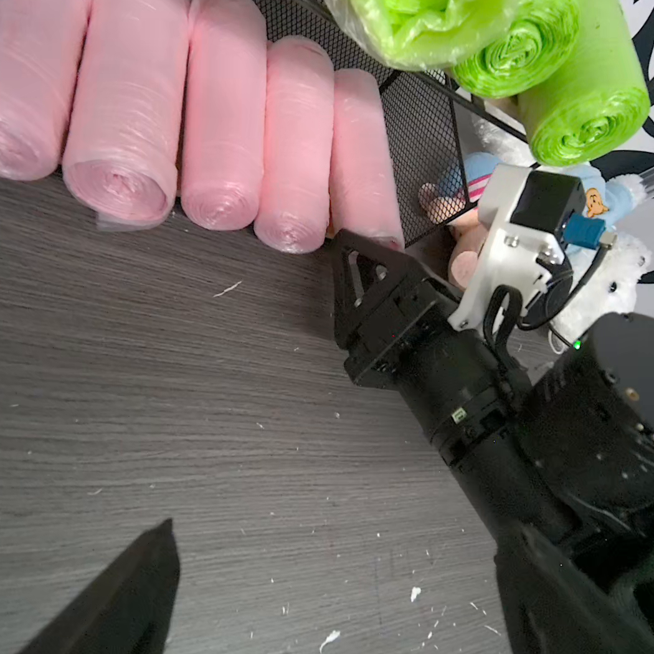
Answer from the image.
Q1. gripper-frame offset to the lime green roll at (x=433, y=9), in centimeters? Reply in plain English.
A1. The fingertips need to go 4.0 centimeters to the right, 11.5 centimeters up and 13.3 centimeters forward.

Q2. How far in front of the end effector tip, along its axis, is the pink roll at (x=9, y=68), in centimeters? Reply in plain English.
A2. About 14.1 centimeters.

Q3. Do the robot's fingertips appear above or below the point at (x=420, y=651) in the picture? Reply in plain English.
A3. In the picture, the robot's fingertips are above the point at (x=420, y=651).

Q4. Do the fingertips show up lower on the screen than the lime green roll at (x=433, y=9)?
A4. Yes.

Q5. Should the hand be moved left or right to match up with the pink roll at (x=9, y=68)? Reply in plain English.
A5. It's left for the pink roll at (x=9, y=68).

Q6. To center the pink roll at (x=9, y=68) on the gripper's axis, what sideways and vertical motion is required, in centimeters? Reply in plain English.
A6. The alignment correction needed for the pink roll at (x=9, y=68) in the gripper's frame is 13.7 centimeters to the left and 9.6 centimeters up.

